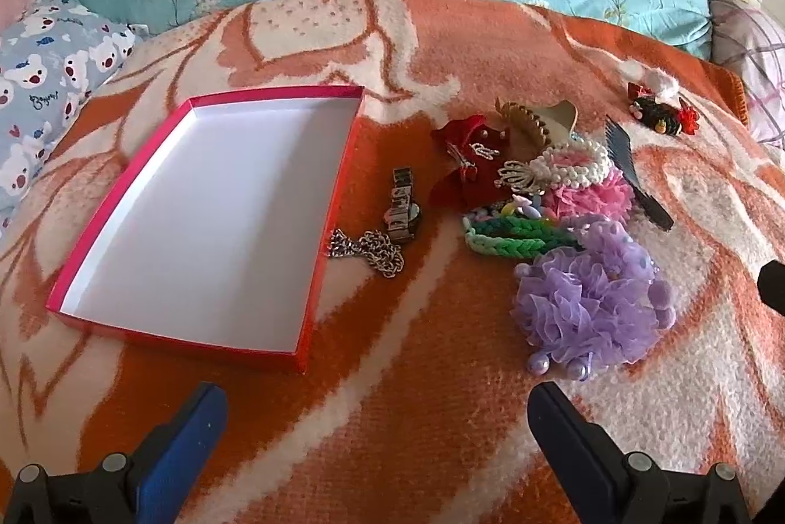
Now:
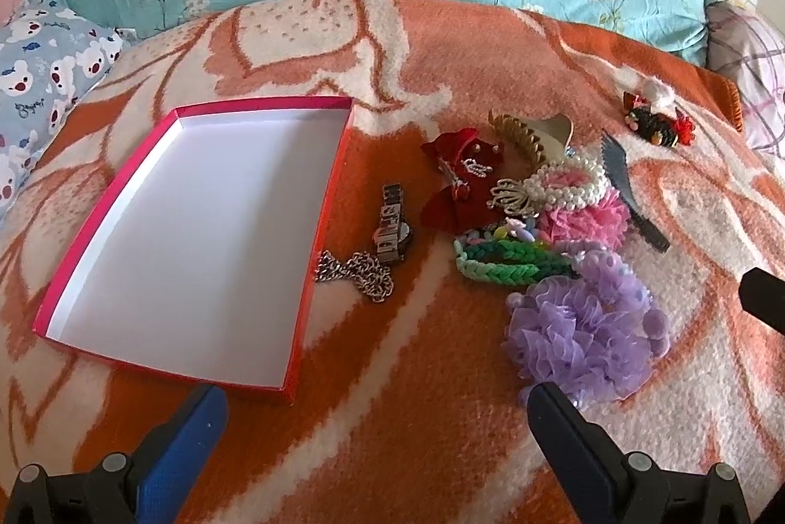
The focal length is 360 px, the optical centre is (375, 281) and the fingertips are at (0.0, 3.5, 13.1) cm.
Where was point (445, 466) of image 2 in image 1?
[455, 432]
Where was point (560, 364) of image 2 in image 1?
[568, 327]
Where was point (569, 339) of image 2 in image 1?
[575, 303]
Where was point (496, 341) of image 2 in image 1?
[504, 310]
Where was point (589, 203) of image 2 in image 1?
[593, 182]
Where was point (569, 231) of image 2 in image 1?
[574, 208]
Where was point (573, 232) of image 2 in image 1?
[578, 209]
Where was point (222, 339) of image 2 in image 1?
[235, 310]
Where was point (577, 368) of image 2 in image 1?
[584, 332]
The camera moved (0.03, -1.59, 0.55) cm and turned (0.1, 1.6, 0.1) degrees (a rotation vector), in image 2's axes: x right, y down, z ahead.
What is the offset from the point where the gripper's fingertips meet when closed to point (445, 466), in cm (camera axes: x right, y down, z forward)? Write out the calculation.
Match in image 1: (455, 432)
Lens distortion: too large to triangulate
Estimated depth ≈ 15.3 cm
Right of the camera ≈ 3.3 cm
Down from the camera ≈ 8.8 cm
Offset = (right, down, depth) - fingertips = (3.3, 8.8, 15.3) - (0.0, 3.5, 13.1) = (3.3, 5.3, 2.2) cm
Between the fingers? no
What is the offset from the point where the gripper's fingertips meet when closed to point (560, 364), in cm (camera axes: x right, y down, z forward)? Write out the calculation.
Match in image 1: (568, 327)
Lens distortion: too large to triangulate
Estimated depth ≈ 14.3 cm
Right of the camera ≈ 8.3 cm
Down from the camera ≈ 3.7 cm
Offset = (right, down, depth) - fingertips = (8.3, 3.7, 14.3) - (0.0, 3.5, 13.1) = (8.3, 0.2, 1.2) cm
Between the fingers? no
